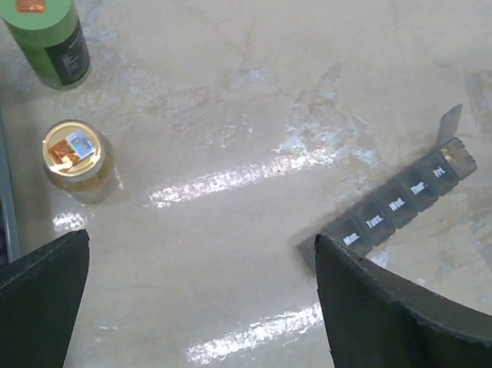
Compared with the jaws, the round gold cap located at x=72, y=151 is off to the left.
